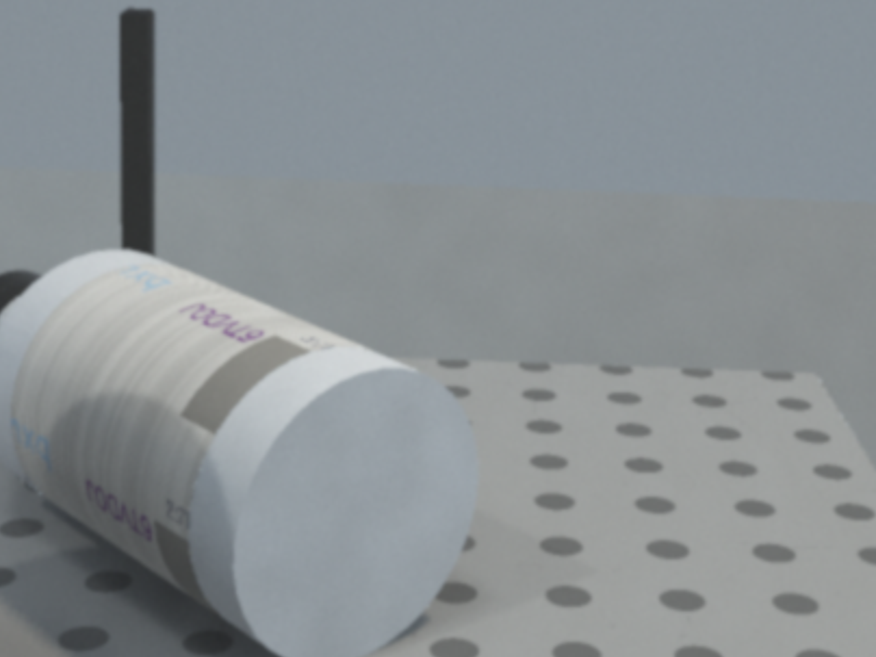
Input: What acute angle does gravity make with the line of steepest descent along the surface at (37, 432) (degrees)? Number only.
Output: 1
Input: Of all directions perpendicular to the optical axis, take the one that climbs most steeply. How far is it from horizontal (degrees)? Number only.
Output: 72
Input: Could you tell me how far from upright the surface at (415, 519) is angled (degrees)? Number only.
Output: 0
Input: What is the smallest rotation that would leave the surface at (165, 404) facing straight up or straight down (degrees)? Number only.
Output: 52
